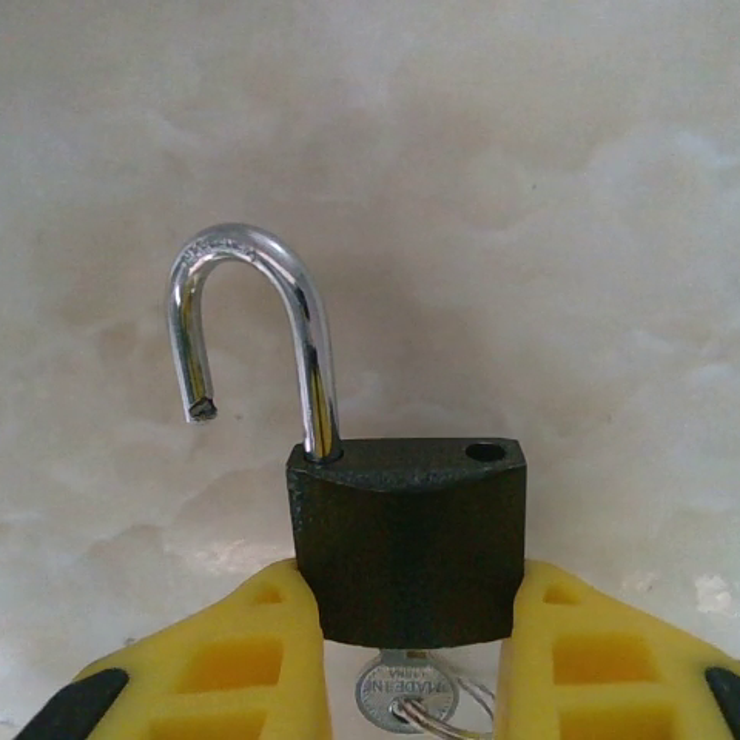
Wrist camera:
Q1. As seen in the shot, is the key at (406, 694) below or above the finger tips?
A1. Below

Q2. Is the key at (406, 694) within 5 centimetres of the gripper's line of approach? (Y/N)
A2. Y

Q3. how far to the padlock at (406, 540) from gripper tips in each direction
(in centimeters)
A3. Right 0.1 centimetres / up 1.7 centimetres / back 0.5 centimetres

